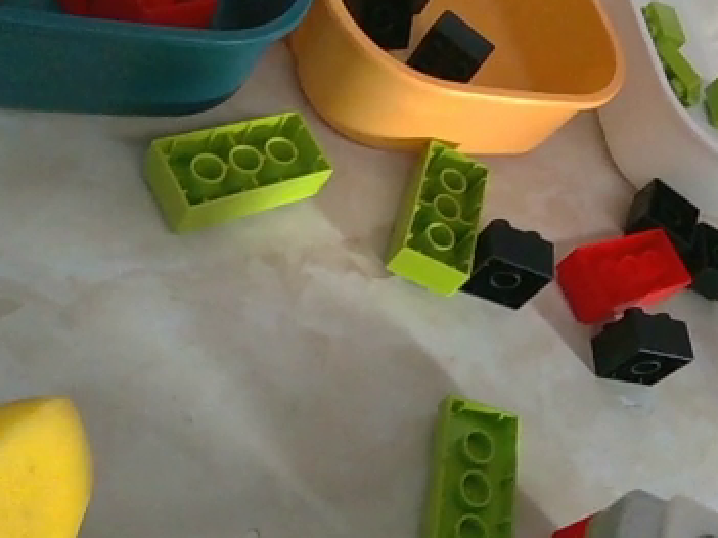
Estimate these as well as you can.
Input: Looking at the picture, what's the actual width of the small black plastic brick at x=643, y=348 in millimeters?
Output: Measured across, the small black plastic brick at x=643, y=348 comes to 44 mm.
Input: Tell which is farther away: the small black plastic brick at x=643, y=348 or the small green brick at x=475, y=467.
Output: Out of the small black plastic brick at x=643, y=348 and the small green brick at x=475, y=467, the one further from the camera is the small black plastic brick.
Input: What is the distance between the small black plastic brick at x=643, y=348 and the small green brick at x=475, y=467, measured point to point in millimeters?
Output: Taking depth into account, the small black plastic brick at x=643, y=348 and the small green brick at x=475, y=467 are 92 mm apart.
